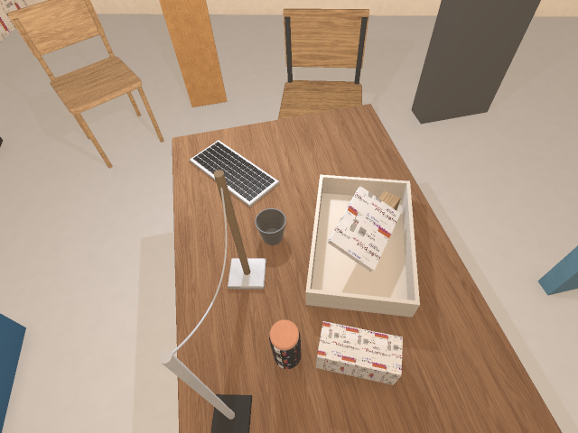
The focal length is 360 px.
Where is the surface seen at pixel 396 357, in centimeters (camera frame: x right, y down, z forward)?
(22.1, 28.9, 73.3)

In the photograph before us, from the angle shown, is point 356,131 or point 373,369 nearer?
point 373,369

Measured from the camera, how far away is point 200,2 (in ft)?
7.119

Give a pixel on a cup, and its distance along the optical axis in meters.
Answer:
(270, 225), 1.033 meters

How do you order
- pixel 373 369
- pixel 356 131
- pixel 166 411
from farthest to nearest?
1. pixel 166 411
2. pixel 356 131
3. pixel 373 369

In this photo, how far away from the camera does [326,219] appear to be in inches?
41.51

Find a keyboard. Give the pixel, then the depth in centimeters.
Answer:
(236,171), 117.2 centimeters

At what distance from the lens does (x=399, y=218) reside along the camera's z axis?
104.5 centimetres

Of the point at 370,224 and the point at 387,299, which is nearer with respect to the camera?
the point at 387,299

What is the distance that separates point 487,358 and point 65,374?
1.683 m

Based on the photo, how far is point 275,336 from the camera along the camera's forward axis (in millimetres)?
706

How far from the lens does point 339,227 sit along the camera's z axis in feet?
2.937

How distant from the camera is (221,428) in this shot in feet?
2.412

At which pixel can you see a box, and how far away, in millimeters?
(360, 353), 741 millimeters

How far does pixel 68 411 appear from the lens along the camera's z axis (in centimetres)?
150.2

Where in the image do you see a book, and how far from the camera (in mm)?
[364, 229], 915 mm

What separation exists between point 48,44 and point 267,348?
223.2 centimetres

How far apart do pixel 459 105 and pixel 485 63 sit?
0.994ft

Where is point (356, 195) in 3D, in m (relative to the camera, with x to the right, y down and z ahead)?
(0.178, -0.056, 0.950)

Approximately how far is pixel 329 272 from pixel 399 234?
23.6cm

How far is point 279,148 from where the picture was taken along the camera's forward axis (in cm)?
125.0
